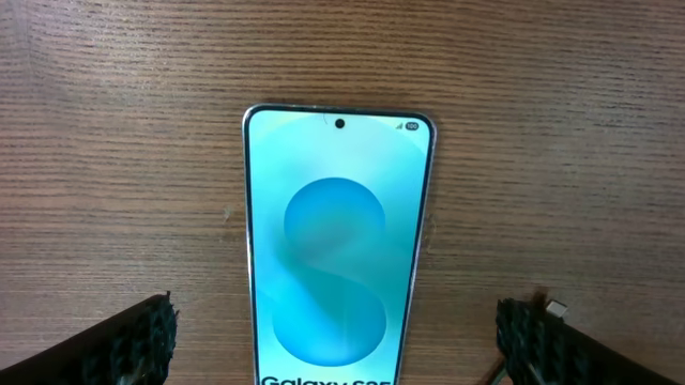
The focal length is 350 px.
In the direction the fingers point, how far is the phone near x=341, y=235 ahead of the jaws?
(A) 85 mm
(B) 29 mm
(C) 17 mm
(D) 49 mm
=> (D) 49 mm
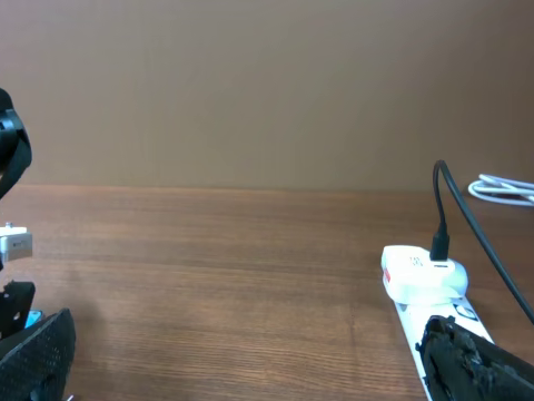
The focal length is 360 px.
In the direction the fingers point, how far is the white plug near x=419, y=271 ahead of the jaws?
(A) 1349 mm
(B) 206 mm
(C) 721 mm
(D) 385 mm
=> (B) 206 mm
